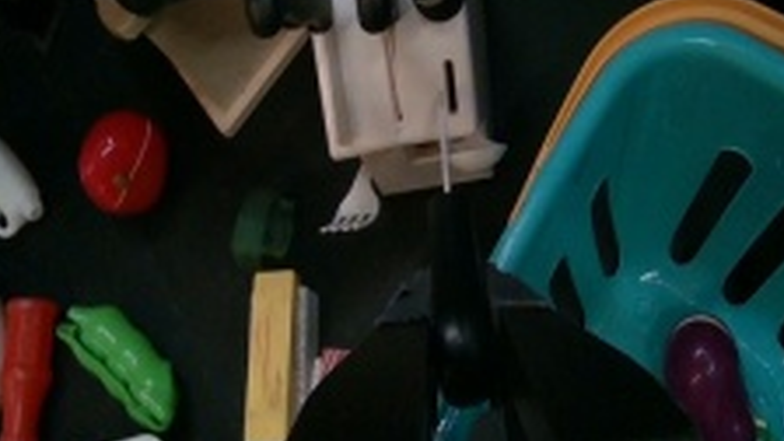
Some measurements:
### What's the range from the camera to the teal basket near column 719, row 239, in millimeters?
The depth is 276 millimeters.

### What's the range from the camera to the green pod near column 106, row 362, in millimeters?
The depth is 337 millimeters.

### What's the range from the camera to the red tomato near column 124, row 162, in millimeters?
The depth is 347 millimeters.

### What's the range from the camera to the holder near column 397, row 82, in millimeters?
The depth is 239 millimeters.

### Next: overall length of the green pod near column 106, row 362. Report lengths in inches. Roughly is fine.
It's 3 inches long.

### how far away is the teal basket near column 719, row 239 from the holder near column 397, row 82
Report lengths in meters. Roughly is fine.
They're about 0.17 meters apart.

